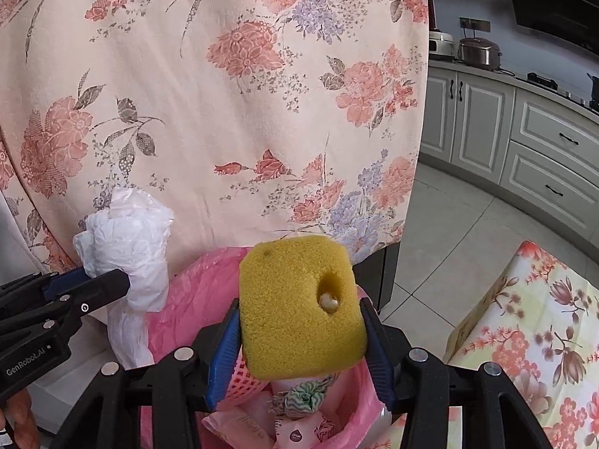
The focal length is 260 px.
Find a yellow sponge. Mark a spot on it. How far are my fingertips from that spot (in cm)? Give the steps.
Where the fingertips would meet: at (302, 313), depth ≈ 12.9 cm
Yellow sponge: at (292, 338), depth ≈ 9.7 cm
Ahead = object depth − fingertip depth = 9.7 − 12.9 = -3.2 cm
Right of the fingertips ≈ -0.4 cm
Down from the fingertips ≈ 0.1 cm
Straight-line distance = √(ahead² + right² + down²) = √((-3.2)² + (-0.4)² + 0.1²) = 3.2 cm
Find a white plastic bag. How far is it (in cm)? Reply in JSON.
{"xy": [126, 236], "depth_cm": 14.5}
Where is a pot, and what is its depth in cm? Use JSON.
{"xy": [475, 51], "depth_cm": 97.2}
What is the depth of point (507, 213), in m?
1.206
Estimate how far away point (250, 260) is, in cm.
12.2
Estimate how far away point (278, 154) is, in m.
0.322
